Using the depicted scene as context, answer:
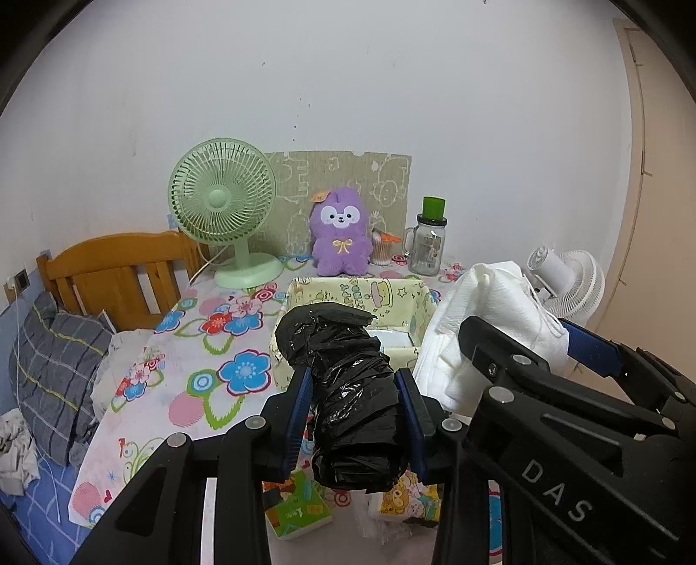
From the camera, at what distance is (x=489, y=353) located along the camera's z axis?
0.091m

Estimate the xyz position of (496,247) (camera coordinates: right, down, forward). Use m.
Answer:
(0.470, -0.181, 0.761)

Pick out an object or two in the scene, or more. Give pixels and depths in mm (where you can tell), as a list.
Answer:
- yellow bow (343, 244): 584 mm
- green cartoon-printed packet (296, 509): 177 mm
- mint-green desk fan (224, 204): 418 mm
- green cap (433, 208): 554 mm
- grey checked pillow (57, 370)
- wooden bed headboard (118, 269)

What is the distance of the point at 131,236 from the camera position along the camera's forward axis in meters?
0.585

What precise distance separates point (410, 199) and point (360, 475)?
2.293 ft

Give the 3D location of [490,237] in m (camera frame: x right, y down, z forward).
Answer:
(0.437, -0.209, 0.740)

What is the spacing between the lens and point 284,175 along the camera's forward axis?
0.608 meters

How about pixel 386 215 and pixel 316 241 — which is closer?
pixel 316 241

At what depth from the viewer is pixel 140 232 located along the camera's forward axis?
60.0cm

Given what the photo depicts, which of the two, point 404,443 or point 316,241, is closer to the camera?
point 404,443

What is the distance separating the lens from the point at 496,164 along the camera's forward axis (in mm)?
621

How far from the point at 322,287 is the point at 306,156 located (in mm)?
407

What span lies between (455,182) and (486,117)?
0.231 metres

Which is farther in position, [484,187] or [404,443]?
[484,187]

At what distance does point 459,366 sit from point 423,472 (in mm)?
66

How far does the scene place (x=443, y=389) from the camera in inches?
4.72

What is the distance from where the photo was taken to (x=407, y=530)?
17.8cm

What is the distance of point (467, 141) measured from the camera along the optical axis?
23.06 inches
